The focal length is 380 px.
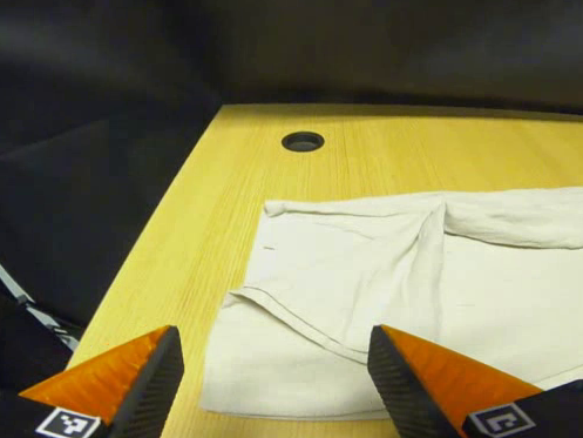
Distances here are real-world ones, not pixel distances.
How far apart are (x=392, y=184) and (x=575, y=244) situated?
0.20m

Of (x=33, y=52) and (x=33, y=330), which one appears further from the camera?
(x=33, y=330)

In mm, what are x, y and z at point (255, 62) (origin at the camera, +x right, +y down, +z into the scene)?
(-49, -240, 469)

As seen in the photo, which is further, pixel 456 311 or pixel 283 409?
pixel 456 311

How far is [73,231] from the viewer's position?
0.60 meters

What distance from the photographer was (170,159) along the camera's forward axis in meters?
0.57

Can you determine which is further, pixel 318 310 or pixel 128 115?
pixel 128 115

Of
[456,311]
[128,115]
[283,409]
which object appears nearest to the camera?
[283,409]

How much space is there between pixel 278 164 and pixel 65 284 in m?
0.53

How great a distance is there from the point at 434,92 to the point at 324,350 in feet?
1.47

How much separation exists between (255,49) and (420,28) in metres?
0.22

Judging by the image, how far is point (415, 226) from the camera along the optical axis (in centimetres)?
30.4

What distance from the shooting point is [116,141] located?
52.3cm

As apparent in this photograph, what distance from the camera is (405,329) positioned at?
0.22m

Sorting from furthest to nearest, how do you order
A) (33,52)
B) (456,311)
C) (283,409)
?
1. (33,52)
2. (456,311)
3. (283,409)

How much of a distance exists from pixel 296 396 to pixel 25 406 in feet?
0.52

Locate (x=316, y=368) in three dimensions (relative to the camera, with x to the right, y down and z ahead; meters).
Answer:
(0.015, 0.102, 0.209)

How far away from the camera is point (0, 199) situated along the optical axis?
48.3 centimetres

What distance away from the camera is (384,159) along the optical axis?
43.1 centimetres

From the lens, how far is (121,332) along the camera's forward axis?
0.24 meters

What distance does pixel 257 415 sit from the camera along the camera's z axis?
0.19 meters

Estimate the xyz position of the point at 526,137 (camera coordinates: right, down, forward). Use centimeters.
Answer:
(34.8, -12.3, 46.4)

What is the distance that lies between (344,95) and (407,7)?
18.1 centimetres
